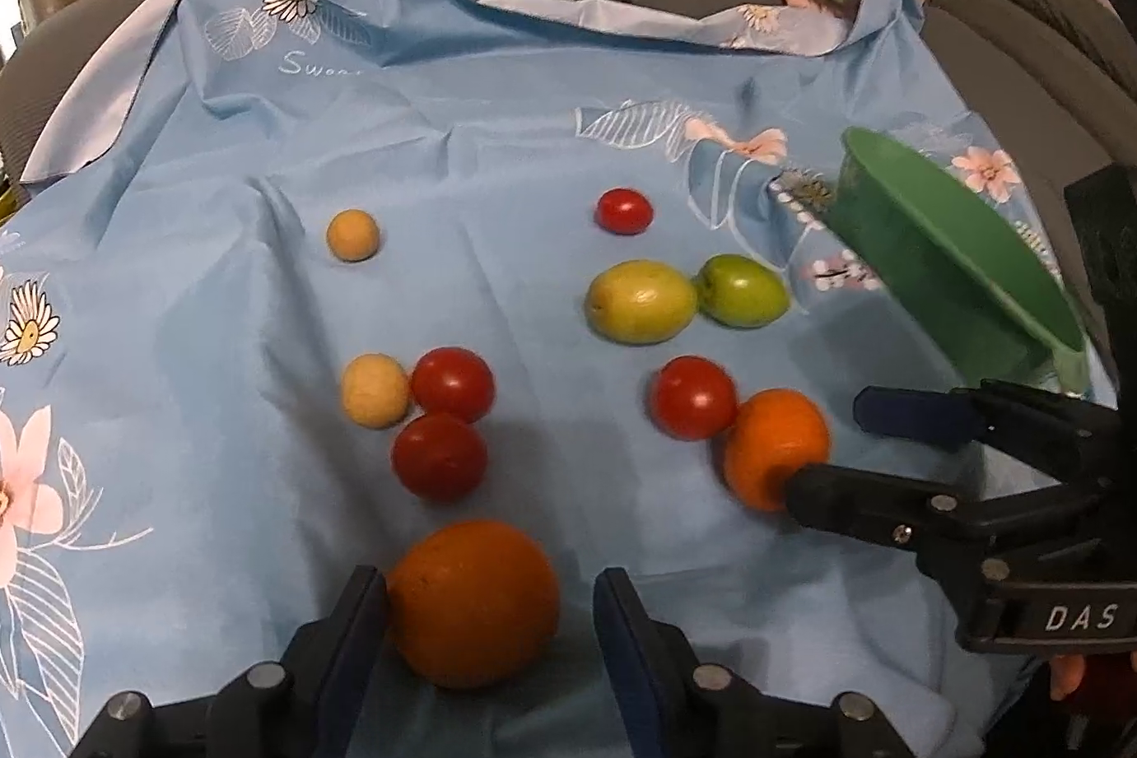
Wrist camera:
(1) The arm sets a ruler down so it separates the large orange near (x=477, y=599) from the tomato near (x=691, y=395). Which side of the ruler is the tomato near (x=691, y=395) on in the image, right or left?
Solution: right
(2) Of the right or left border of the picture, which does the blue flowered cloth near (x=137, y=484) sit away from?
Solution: right
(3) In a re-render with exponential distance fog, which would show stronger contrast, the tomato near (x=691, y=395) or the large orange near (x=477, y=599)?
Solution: the large orange
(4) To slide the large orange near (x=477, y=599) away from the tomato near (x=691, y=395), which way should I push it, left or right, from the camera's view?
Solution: left
